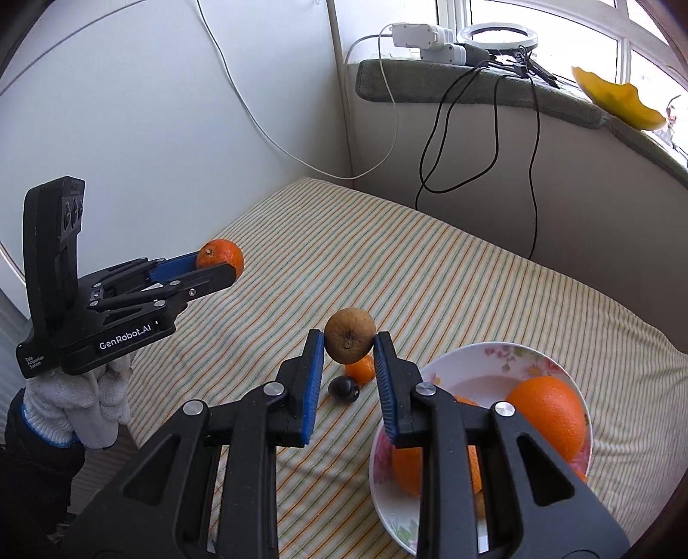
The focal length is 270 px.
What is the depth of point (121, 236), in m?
0.252
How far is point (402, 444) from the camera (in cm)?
6.2
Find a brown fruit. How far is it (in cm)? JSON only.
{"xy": [349, 329], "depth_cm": 11.8}
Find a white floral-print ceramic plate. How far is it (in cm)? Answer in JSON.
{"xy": [483, 371], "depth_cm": 17.7}
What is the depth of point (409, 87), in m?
0.349
